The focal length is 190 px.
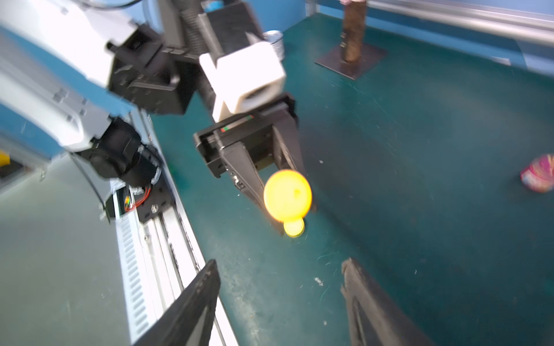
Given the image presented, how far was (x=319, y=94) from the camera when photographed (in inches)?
19.43

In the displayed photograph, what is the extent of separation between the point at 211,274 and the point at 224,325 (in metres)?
0.246

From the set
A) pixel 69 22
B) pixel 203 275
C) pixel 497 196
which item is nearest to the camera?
pixel 203 275

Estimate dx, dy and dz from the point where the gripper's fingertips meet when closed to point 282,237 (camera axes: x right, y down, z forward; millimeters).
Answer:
(8, 64, 224)

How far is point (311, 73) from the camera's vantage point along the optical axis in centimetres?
55.1

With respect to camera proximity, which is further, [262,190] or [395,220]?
[395,220]

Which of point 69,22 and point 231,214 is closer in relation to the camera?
point 69,22

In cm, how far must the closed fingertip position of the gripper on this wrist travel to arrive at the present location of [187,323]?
4.3

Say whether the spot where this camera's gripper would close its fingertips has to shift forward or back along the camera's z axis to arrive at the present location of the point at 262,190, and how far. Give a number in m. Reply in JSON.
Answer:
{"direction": "forward", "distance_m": 0.068}

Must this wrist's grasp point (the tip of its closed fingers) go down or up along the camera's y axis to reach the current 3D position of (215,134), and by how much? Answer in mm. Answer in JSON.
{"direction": "up", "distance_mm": 74}

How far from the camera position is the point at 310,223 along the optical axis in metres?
0.321

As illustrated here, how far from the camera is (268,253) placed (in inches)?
12.19

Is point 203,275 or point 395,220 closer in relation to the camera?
point 203,275

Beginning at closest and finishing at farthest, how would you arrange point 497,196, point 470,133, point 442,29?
point 497,196 → point 470,133 → point 442,29

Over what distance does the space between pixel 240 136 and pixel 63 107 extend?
0.287 m

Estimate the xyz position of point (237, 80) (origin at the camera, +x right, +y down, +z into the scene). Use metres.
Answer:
(-0.020, -0.040, 0.100)

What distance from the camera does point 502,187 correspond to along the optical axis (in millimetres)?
294

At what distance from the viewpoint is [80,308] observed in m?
0.321

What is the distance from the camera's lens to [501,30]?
0.394 m

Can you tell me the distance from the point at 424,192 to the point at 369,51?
1.335 ft

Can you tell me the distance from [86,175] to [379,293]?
652 millimetres

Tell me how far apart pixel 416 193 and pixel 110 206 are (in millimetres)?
605

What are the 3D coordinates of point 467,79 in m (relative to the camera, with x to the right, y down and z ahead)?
(0.417, -0.170, 0.426)

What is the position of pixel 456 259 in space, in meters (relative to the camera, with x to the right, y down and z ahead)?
(0.237, 0.121, 0.258)

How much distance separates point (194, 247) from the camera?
1.116 feet

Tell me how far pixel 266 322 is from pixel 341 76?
51.8 cm

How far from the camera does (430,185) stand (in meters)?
0.317
